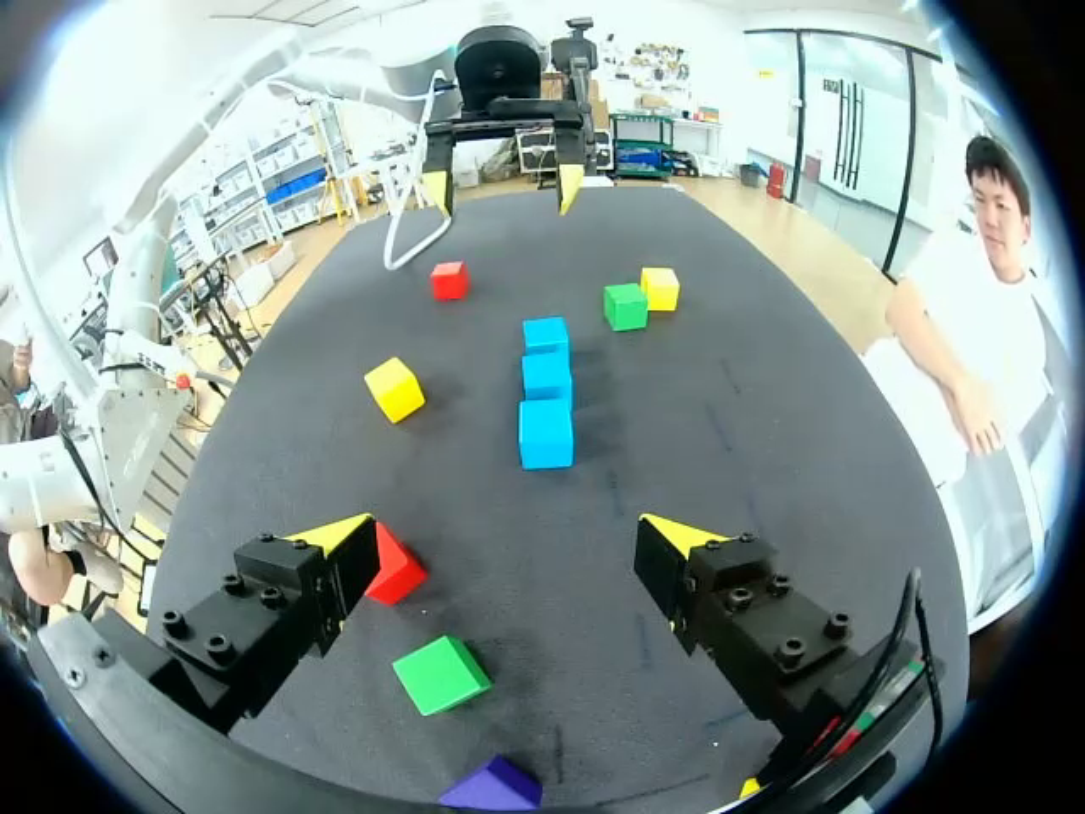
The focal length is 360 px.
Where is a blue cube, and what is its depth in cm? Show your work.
Location: (545, 419)
Opposite edges: (546, 401), (546, 468)
Size in pixels = 468 - 401 = 67 px
Actual size ≈ 4.0 cm
Distance from the camera = focal length * actual size / size in pixels = 360 * 4.0 / 67 = 21.5 cm
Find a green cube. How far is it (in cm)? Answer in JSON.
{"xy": [623, 301], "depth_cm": 27.9}
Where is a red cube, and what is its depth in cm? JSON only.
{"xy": [450, 275], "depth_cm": 34.6}
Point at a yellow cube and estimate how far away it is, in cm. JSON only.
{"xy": [394, 385], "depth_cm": 23.9}
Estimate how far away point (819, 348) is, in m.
0.256
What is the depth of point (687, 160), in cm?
329.0
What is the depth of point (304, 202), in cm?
344.1
